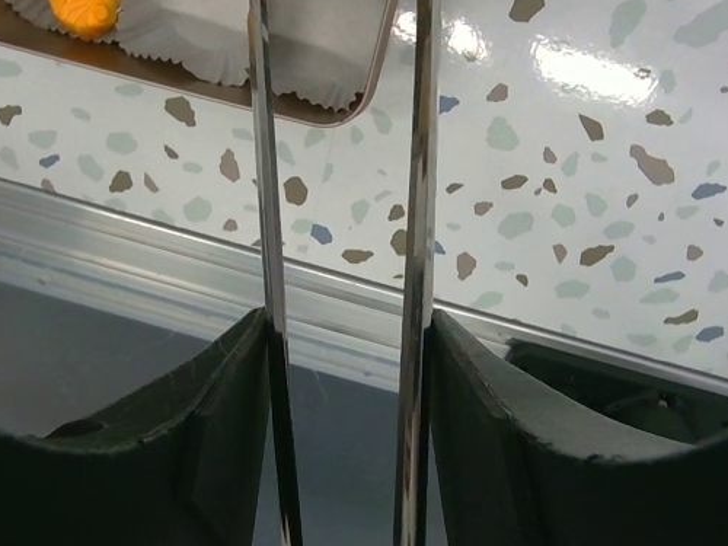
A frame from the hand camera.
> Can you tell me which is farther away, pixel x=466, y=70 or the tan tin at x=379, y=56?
pixel x=466, y=70
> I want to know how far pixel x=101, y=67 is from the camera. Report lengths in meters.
Close to 0.241 meters.
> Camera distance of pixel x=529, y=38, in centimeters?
The camera is 26.5 centimeters from pixel x=529, y=38.
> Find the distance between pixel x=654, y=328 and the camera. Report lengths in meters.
That's 0.359 meters.
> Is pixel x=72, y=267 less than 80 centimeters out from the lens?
Yes.
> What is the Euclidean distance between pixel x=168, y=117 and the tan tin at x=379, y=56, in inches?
I get 5.7 inches.
